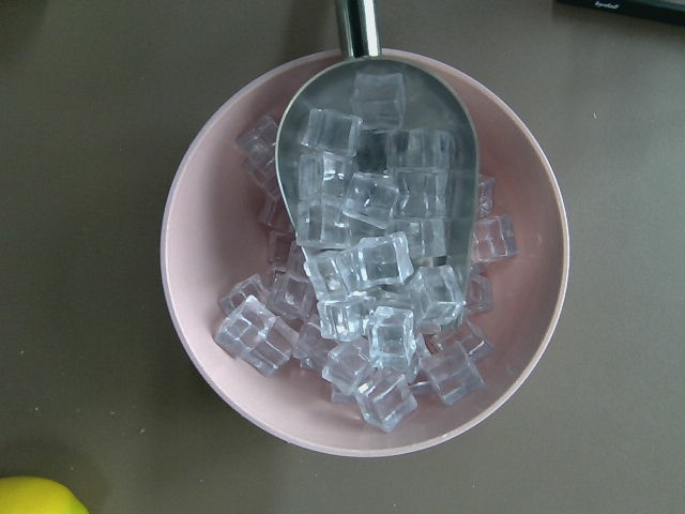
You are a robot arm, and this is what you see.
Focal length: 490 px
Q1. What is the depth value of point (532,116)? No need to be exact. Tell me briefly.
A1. 34 centimeters from the camera.

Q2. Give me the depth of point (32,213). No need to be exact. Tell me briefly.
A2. Estimated at 34 centimeters.

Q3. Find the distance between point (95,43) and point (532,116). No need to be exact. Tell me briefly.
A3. approx 31 centimeters

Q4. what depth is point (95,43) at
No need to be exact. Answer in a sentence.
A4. That's 34 centimeters.

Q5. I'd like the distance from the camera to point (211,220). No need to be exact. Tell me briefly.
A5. Maybe 28 centimeters.

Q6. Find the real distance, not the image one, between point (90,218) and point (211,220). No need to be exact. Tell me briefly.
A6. Looks like 12 centimeters.

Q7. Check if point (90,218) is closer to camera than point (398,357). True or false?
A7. False.

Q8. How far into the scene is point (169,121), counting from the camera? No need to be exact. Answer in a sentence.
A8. It's roughly 34 centimeters from the lens.

